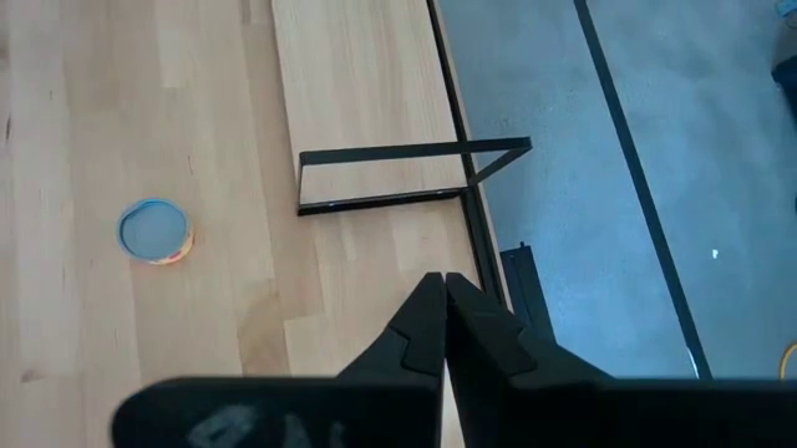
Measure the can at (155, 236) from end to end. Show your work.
Real span ≈ 6.7 cm
Opposite edges: (155, 198), (155, 264)
Span in the image = 264 - 198 = 66 px
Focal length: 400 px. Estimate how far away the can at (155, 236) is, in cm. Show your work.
Depth = focal length · real span / span in the image = 400 · 6.7 / 66 = 40.6 cm
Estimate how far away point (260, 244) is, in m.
0.451
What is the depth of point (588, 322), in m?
1.509
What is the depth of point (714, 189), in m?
1.820
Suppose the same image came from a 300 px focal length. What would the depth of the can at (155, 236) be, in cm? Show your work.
Depth = focal length · real span / span in the image = 300 · 6.7 / 66 = 30.5 cm
